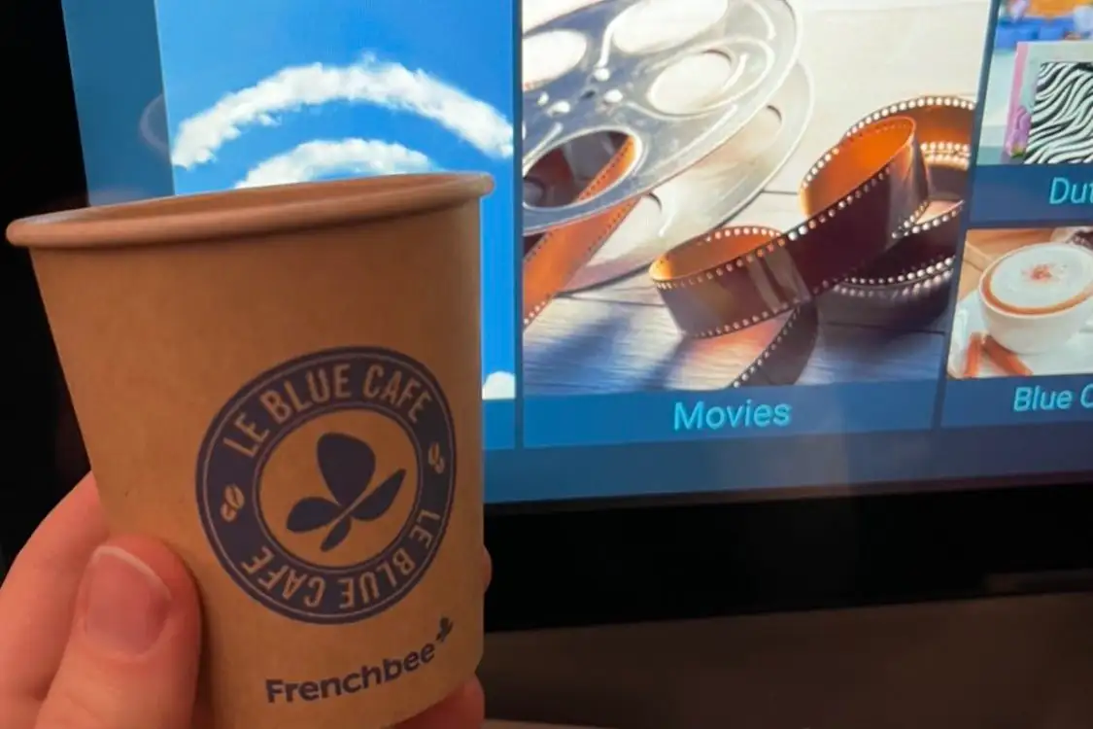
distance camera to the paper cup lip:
216 millimeters.
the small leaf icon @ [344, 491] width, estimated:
17 millimeters.
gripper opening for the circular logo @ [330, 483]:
43 millimeters.
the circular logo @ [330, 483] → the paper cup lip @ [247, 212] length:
44 millimeters.
